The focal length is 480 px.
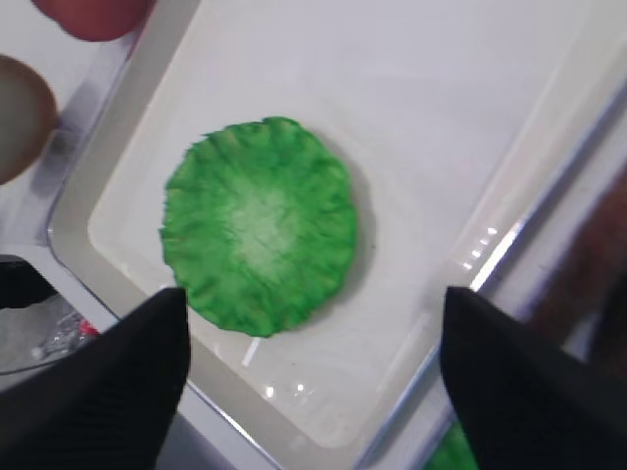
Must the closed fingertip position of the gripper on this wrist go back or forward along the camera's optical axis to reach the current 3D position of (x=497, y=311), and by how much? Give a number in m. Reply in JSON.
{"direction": "back", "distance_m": 0.018}

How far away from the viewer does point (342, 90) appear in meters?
0.27

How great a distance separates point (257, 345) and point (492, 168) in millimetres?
164

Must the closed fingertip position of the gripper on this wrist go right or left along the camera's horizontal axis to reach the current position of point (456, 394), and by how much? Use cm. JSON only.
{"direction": "right", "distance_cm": 3.3}

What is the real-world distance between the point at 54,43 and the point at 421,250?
0.32m

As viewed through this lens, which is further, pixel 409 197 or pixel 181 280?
pixel 181 280

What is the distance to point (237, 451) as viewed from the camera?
286mm

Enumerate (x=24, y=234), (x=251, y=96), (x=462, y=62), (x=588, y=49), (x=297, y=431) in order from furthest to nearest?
(x=24, y=234) > (x=251, y=96) > (x=297, y=431) > (x=462, y=62) > (x=588, y=49)

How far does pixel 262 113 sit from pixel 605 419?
25.4cm

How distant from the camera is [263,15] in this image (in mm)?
292

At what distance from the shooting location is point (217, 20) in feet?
1.00

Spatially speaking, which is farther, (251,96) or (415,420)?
(251,96)

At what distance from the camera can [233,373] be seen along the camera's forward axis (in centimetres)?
28.8

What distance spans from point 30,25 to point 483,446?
43.0 cm

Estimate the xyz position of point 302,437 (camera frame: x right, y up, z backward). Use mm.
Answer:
(-8, -120, -266)

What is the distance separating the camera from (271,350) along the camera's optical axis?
0.919 ft

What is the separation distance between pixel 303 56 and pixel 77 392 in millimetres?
242

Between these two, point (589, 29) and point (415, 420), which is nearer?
point (589, 29)

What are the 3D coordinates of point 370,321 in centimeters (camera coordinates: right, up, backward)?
(2.9, -5.5, -25.9)

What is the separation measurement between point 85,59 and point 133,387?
0.33 m

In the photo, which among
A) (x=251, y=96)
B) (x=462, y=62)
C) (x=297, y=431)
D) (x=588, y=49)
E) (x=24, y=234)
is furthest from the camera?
(x=24, y=234)

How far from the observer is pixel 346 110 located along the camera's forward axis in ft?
0.88

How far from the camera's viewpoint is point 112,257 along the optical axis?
1.093ft

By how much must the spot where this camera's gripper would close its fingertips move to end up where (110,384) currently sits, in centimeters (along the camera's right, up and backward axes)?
(-3.4, -0.2, 4.3)

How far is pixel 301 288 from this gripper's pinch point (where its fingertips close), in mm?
123

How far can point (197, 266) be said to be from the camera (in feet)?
0.89

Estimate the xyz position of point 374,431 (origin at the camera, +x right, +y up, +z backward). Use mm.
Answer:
(29, -104, -236)
